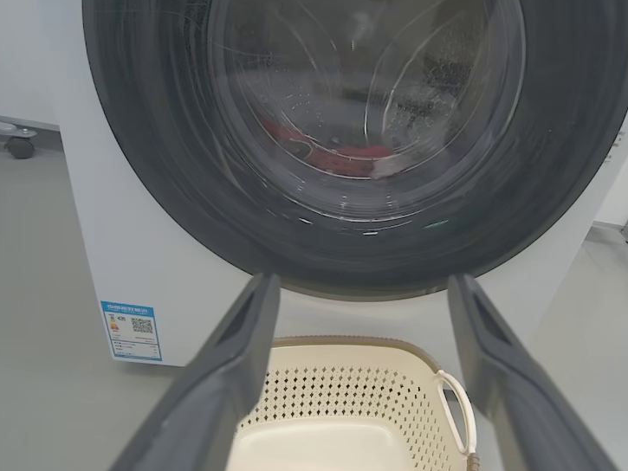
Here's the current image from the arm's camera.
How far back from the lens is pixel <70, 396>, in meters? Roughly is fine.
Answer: 0.59 m
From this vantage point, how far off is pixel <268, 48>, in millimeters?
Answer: 424 mm
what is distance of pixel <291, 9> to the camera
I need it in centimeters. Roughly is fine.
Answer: 40 cm
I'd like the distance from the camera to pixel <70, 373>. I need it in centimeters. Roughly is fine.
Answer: 62 cm
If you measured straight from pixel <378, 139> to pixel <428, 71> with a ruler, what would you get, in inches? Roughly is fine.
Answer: 4 in
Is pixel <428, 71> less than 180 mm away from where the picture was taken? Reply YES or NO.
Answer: NO
